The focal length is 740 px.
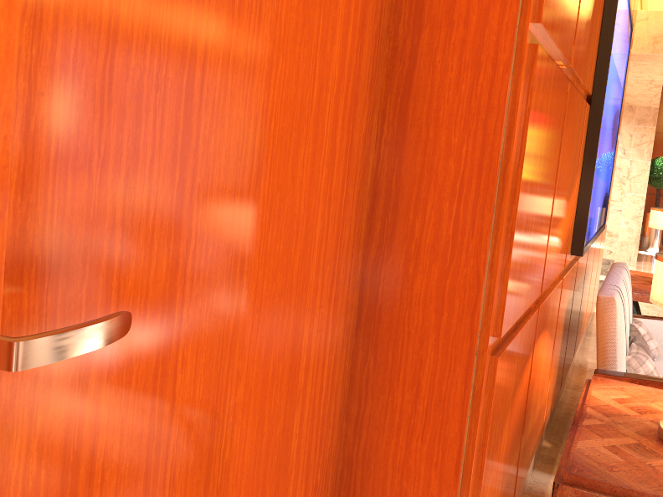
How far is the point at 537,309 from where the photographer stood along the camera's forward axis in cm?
260

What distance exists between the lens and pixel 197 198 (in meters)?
1.20

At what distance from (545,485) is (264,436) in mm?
2502

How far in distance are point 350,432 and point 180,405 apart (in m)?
0.86

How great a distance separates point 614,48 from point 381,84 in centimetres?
223

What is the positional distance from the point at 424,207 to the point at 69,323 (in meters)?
1.10

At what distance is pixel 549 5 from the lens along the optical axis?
187 cm

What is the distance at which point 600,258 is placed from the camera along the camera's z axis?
21.9 ft

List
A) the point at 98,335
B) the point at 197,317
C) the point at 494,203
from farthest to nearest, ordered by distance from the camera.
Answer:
1. the point at 494,203
2. the point at 197,317
3. the point at 98,335

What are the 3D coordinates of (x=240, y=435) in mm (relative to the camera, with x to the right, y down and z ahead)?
(-177, 364, 1467)

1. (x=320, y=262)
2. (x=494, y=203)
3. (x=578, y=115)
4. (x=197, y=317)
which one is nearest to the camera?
(x=197, y=317)

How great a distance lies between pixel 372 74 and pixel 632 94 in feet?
34.4

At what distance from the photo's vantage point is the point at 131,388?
3.66ft

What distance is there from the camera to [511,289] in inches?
77.3

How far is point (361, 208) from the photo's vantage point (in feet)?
6.21

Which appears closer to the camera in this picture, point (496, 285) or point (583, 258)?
point (496, 285)

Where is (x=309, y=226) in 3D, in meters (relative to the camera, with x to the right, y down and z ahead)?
(-0.05, -0.05, 1.61)

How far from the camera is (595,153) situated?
3437 mm

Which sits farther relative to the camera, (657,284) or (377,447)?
(657,284)

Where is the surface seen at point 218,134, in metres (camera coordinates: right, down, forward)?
(-0.19, -0.19, 1.23)

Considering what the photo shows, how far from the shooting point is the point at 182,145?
1.14 meters

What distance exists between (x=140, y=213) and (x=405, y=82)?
100 centimetres

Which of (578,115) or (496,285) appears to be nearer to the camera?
(496,285)
